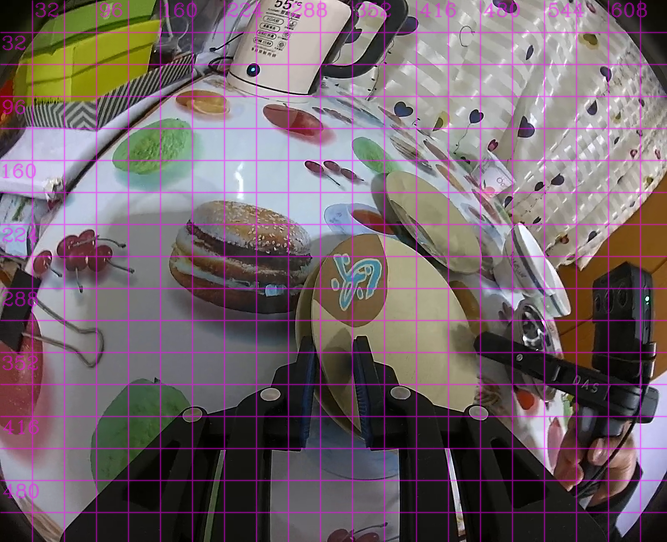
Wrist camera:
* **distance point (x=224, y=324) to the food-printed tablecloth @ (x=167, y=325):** 3 cm
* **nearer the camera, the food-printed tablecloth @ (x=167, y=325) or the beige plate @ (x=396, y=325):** The food-printed tablecloth
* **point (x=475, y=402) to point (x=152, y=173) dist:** 33 cm
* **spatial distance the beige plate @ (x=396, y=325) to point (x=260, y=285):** 9 cm
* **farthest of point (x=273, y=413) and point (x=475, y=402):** Point (x=475, y=402)
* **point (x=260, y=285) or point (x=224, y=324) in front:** Point (x=224, y=324)
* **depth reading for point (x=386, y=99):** 49 cm
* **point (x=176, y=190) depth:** 15 cm
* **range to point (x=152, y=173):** 15 cm
